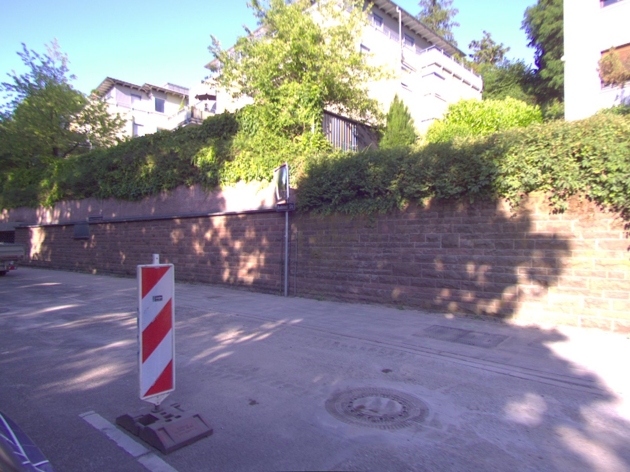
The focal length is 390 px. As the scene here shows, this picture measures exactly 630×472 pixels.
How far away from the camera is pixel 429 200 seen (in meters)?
8.01

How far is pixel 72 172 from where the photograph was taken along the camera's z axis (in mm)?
21223

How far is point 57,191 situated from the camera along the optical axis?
21821 millimetres

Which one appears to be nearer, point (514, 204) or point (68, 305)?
point (514, 204)

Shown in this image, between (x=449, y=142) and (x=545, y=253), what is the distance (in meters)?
3.10

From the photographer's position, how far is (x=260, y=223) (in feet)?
37.2

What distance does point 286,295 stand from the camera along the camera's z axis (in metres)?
10.3

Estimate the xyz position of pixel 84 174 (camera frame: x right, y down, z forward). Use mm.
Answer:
(-11657, -3046, 20023)

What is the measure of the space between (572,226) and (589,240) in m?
0.31

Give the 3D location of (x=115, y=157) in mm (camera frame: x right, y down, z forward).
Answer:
(-9379, -3601, 18547)

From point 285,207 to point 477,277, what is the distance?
16.6 ft

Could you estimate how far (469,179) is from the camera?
24.2 feet

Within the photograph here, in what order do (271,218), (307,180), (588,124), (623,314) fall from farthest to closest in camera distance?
(271,218) > (307,180) > (588,124) > (623,314)

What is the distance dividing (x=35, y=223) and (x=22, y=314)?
61.9ft

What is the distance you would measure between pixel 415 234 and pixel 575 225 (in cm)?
282

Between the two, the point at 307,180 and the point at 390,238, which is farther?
the point at 307,180

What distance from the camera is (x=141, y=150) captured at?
17.0 meters

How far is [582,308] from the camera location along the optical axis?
244 inches

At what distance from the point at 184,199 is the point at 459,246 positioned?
10.9m

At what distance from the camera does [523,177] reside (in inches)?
269

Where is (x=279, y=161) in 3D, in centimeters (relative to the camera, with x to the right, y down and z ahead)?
(-105, -218, 1182)

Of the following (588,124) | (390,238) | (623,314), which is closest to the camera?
(623,314)

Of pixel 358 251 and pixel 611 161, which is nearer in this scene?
pixel 611 161
